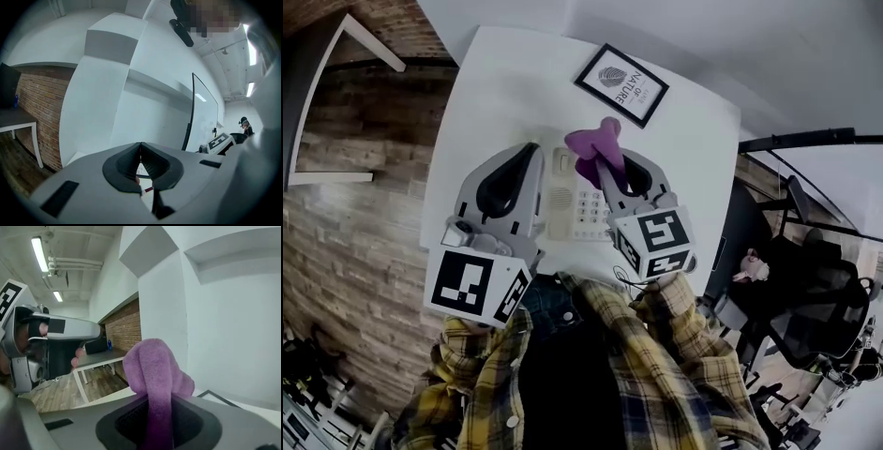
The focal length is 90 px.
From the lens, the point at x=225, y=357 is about 386 millimeters away.
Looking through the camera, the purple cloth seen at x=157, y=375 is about 87 millimeters away.
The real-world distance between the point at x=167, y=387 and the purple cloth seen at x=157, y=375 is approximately 17 millimeters.
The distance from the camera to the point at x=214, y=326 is 430 millimeters.
